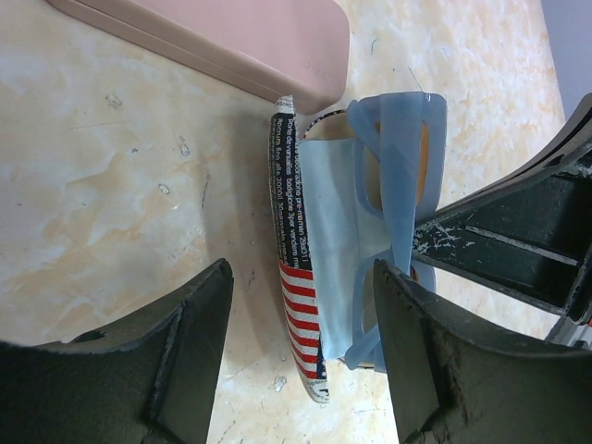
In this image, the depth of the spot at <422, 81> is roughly 326 mm.
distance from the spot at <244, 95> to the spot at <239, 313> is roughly 127 mm
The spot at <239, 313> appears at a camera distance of 202 mm.
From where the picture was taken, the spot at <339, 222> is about 232 mm away.
